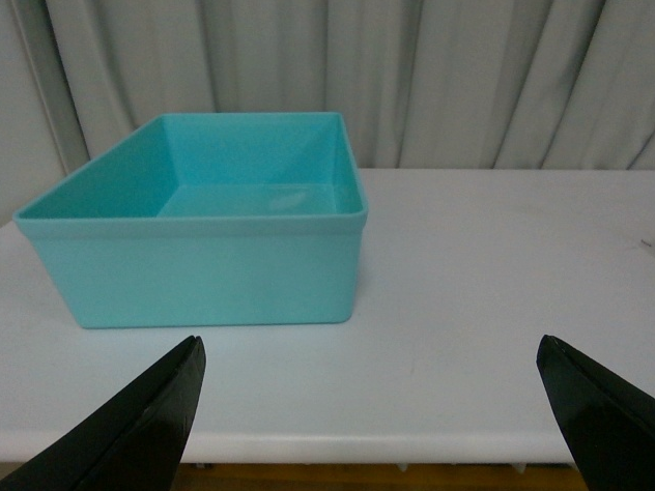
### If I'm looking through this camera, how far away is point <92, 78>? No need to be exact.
568 millimetres

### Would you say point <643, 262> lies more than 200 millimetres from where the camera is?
yes

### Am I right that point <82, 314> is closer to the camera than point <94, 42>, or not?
yes

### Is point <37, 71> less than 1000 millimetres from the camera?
yes

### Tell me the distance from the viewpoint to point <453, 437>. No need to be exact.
265 millimetres

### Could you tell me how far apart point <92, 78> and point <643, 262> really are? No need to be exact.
729 millimetres

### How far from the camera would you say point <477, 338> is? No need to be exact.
342 millimetres

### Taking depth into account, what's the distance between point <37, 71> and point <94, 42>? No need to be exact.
92 millimetres

